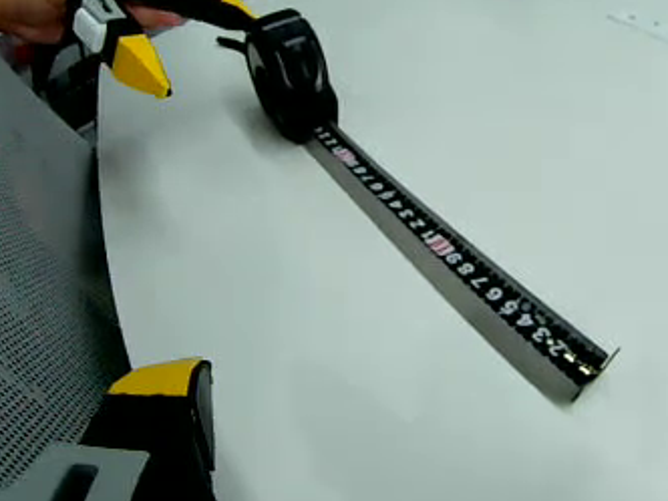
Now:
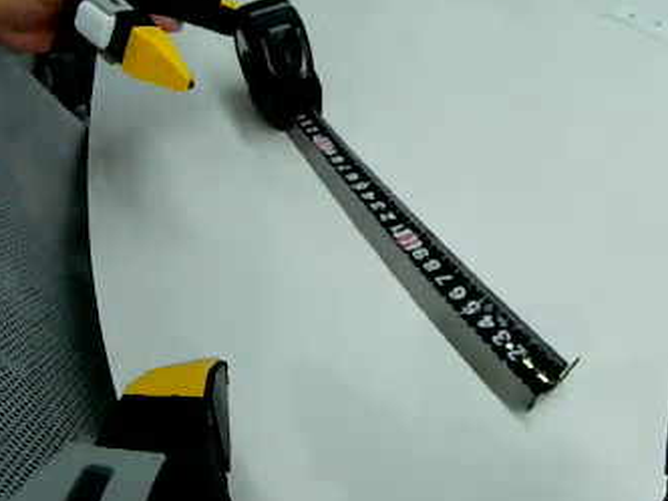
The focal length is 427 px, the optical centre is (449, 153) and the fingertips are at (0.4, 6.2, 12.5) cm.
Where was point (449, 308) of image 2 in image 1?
[487, 309]
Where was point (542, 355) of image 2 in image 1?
[580, 349]
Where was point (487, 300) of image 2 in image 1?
[524, 299]
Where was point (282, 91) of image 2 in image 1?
[295, 103]
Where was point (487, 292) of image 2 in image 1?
[524, 292]
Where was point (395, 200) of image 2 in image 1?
[423, 207]
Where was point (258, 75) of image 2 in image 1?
[272, 88]
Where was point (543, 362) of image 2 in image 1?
[583, 356]
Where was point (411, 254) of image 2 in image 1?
[444, 259]
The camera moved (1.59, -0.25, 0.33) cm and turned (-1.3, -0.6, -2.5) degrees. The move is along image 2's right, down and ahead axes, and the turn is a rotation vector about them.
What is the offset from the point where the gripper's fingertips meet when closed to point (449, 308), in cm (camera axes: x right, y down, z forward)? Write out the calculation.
In image 1: (487, 309)
Lens distortion: small
Corrected for the turn = (487, 309) rotated by (1.3, 0.6, 2.5) degrees = (485, 300)
Disparity in x = 485 - 449 = 36 px
Pixels from centre = 485 - 449 = 36 px
Depth = (focal length * move right - pixels from centre * move ahead) / disparity = (427 * 1.59 - 36 * 0.33) / 36 = (678.93 - 11.88) / 36 = 667.05 / 36 = 18.5 cm
Right of the camera ~ 0.0 cm
Down from the camera ~ 7.0 cm
From the fingertips = (right, down, depth) - fingertips = (0.0, 7.0, 18.5) - (0.4, 6.2, 12.5) = (-0.4, 0.8, 6.0) cm
Between the fingers? no
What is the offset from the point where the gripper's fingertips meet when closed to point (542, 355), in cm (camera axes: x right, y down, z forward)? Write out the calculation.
In image 1: (580, 349)
Lens distortion: too large to triangulate
Estimated depth ~ 16.4 cm
Right of the camera ~ 3.9 cm
Down from the camera ~ 8.5 cm
From the fingertips = (right, down, depth) - fingertips = (3.9, 8.5, 16.4) - (0.4, 6.2, 12.5) = (3.5, 2.3, 3.9) cm
Between the fingers? no
